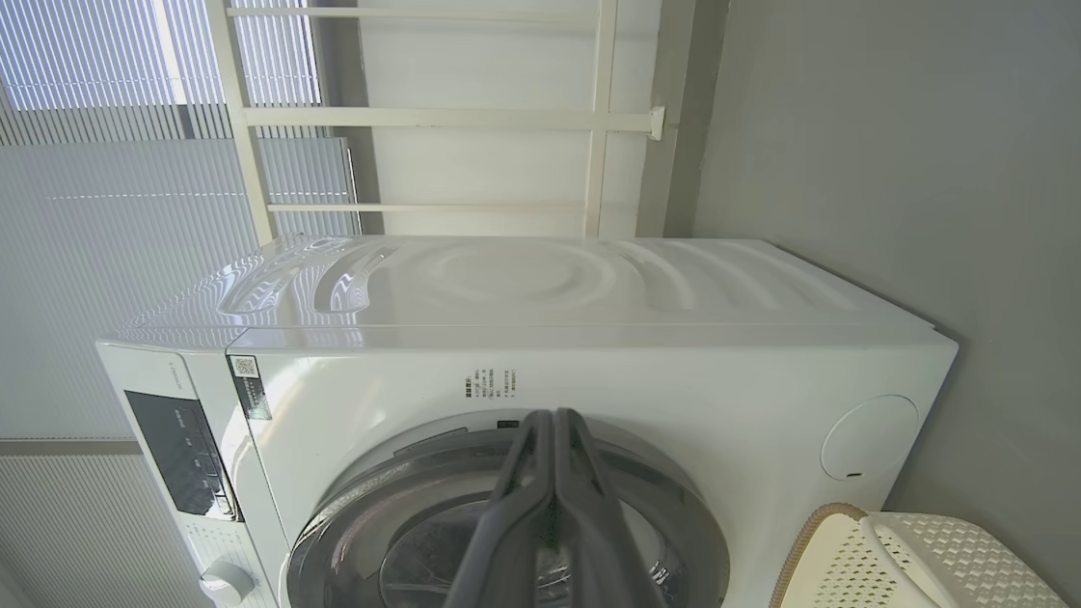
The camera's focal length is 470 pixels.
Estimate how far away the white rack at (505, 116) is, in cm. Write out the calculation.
Actual span ≈ 81.0 cm
Endpoints: (229, 122), (664, 113)
Span in pixels = √((664 − 229)² + (122 − 113)²) = 435 px
Distance = focal length × actual span / span in pixels = 470 × 81.0 / 435 = 87.5 cm
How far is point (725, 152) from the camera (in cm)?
83.0
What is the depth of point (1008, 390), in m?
0.390
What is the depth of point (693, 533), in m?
0.441
